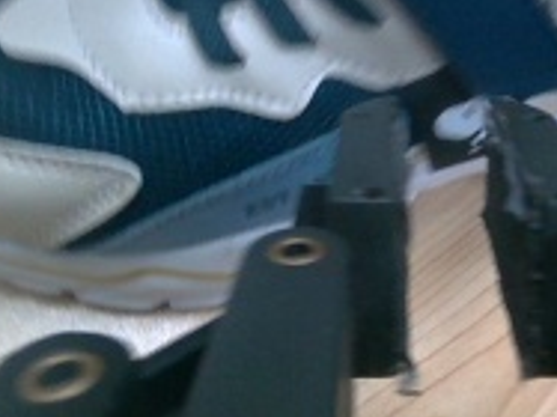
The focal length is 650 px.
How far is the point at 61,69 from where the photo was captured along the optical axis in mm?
125

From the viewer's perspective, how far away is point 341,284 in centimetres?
7.0

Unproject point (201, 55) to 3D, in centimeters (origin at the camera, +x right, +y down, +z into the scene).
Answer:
(-1.4, -2.9, 12.4)

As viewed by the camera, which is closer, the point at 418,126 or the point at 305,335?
the point at 305,335

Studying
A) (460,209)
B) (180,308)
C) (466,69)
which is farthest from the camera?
(460,209)

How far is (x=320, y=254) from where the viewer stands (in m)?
0.08

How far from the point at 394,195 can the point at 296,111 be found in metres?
0.05

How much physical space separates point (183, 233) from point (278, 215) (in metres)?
0.02

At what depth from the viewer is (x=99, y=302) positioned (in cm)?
15.6

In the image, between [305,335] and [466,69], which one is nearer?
[305,335]

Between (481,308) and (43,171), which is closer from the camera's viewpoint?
(43,171)

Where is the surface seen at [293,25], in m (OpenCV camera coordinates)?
(0.003, -0.035, 0.124)

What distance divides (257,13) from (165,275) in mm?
58

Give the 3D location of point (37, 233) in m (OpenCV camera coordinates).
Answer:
(-0.044, 0.004, 0.132)

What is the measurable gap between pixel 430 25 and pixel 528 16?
0.02m

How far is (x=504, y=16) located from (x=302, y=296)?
2.90 inches

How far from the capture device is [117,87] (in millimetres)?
124

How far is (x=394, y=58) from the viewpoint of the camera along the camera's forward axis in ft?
0.41

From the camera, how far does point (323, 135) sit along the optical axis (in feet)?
0.42

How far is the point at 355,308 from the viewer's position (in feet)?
0.27

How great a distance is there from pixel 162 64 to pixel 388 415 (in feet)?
0.31

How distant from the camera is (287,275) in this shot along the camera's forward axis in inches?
2.88

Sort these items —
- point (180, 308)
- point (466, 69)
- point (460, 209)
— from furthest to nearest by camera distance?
1. point (460, 209)
2. point (180, 308)
3. point (466, 69)
